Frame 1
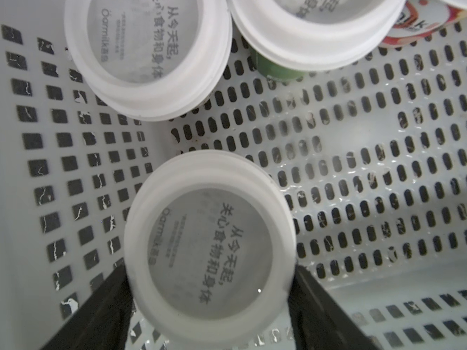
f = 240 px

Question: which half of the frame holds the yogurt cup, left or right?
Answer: Left

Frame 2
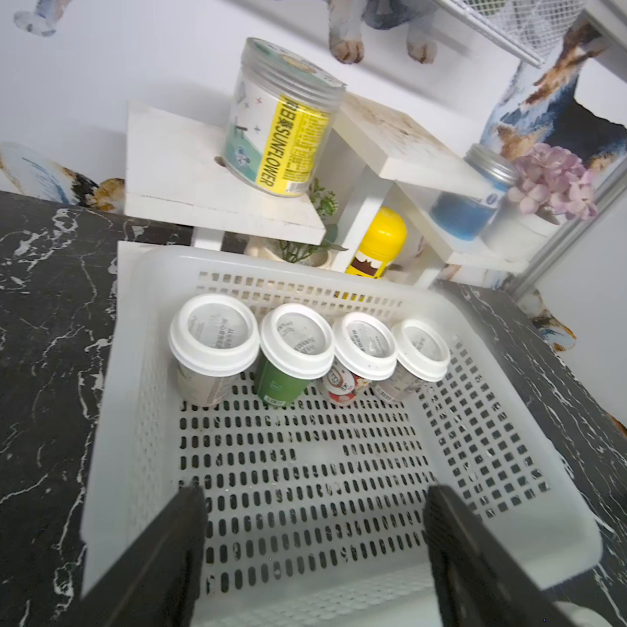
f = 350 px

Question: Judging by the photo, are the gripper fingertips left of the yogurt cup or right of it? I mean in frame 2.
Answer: Right

